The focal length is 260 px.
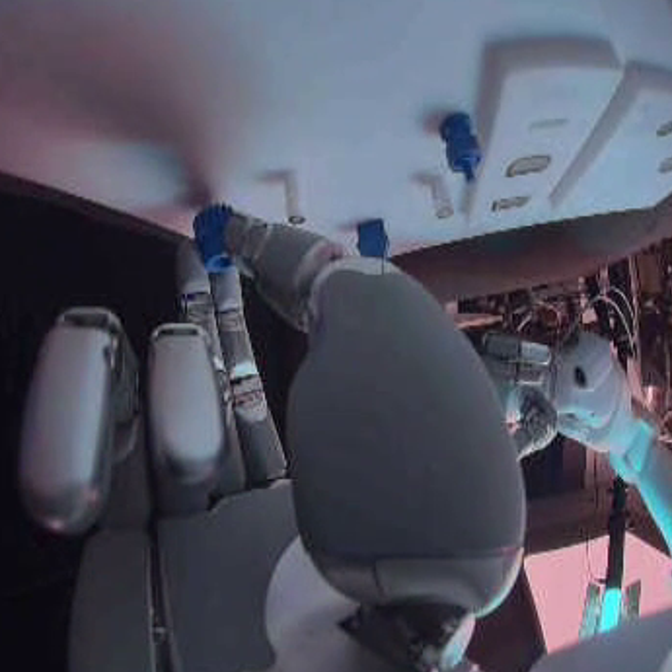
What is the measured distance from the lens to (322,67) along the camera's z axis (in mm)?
62

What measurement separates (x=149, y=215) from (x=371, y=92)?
116mm

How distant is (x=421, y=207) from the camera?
15.5 centimetres

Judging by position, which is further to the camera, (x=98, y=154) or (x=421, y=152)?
(x=421, y=152)

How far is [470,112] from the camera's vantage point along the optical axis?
0.08 metres

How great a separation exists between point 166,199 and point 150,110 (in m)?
0.05

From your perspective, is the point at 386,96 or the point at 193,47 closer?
the point at 193,47

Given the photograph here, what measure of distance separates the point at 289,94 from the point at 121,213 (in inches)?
3.93

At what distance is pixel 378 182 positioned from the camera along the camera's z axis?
0.12 metres

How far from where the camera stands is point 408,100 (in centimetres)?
7.7

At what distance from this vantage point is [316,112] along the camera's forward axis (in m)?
0.08

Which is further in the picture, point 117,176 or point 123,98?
point 117,176

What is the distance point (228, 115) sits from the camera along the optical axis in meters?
0.07

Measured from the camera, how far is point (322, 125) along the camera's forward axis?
8.4 cm

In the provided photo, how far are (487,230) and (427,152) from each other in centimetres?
11.8

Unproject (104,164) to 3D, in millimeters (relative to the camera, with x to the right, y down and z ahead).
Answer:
(-88, -55, 67)

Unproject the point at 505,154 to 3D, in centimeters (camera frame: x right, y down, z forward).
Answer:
(7.8, -6.3, 9.4)

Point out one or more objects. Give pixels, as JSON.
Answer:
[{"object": "small blue peg", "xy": [211, 228]}]
